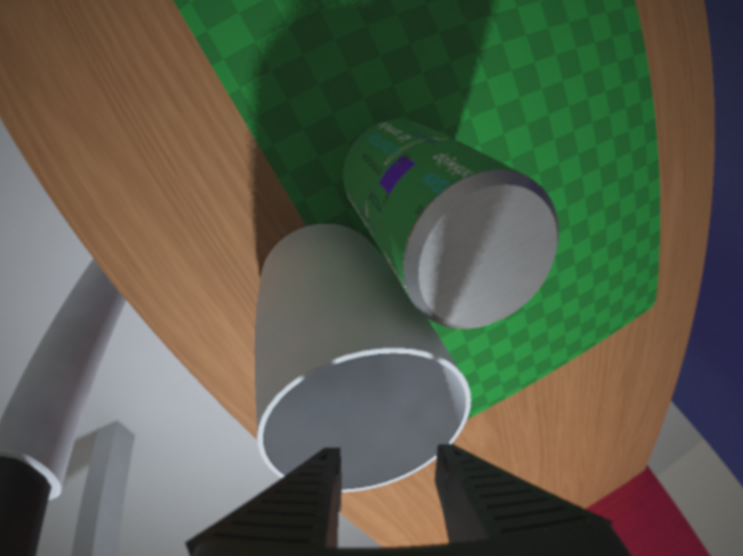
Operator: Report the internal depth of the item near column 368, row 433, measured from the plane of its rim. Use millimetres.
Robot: 128
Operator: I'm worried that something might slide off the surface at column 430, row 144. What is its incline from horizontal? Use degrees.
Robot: 90
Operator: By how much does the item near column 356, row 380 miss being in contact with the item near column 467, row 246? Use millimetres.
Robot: 7
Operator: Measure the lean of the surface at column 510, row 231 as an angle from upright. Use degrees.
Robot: 90
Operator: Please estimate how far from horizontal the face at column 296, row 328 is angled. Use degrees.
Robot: 90
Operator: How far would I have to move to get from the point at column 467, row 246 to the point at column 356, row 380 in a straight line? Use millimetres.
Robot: 140
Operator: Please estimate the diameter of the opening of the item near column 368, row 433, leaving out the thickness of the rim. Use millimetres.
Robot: 89
